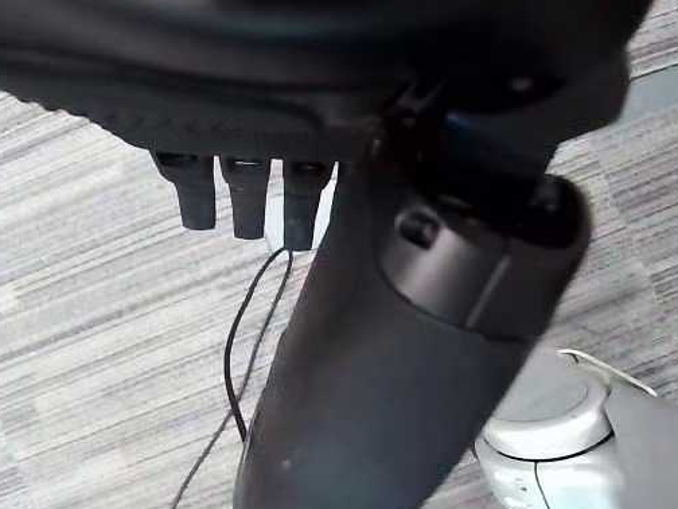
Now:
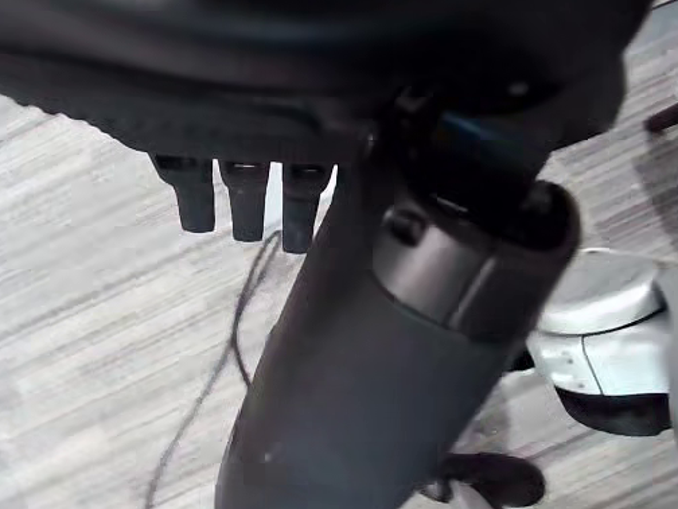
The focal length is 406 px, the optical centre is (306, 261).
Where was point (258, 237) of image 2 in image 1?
on the gripper
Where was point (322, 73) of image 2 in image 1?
on the gripper
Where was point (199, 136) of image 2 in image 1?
on the gripper
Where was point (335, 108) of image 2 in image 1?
on the gripper
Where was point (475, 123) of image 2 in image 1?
on the gripper
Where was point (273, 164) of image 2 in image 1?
on the gripper
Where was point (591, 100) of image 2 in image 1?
on the gripper
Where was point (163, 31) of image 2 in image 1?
on the gripper
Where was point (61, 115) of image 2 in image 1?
on the gripper
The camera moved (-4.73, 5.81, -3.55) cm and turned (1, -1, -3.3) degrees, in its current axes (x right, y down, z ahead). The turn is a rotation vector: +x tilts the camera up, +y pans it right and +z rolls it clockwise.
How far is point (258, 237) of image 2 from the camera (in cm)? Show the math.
Same point in image 1: it moves with the camera, so can't triangulate
Depth by eye ≈ 6.9 cm
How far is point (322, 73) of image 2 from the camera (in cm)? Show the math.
Same point in image 1: it moves with the camera, so can't triangulate
Depth by eye ≈ 4.9 cm
